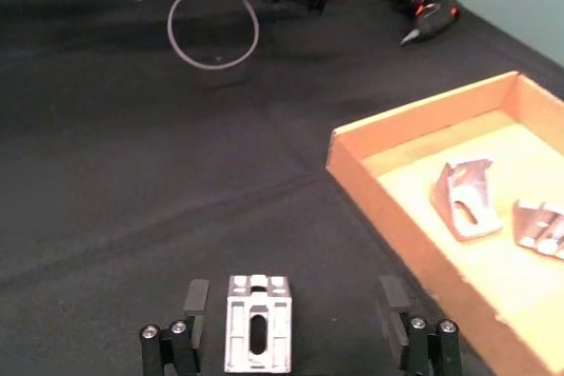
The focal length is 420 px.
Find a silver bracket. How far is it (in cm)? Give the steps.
Location: (258, 344)
Edge pixels: (257, 371), (259, 275)
Span in pixels = √((259 − 257)² + (371 − 275)²) = 96 px
Physical span ≈ 5.1 cm
Distance = focal length × physical span ÷ span in pixels = 420 × 5.1 ÷ 96 = 22.3 cm
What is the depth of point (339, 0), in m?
0.360
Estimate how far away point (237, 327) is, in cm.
21.6
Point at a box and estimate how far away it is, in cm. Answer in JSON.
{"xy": [524, 308], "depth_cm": 25.5}
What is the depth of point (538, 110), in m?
0.365
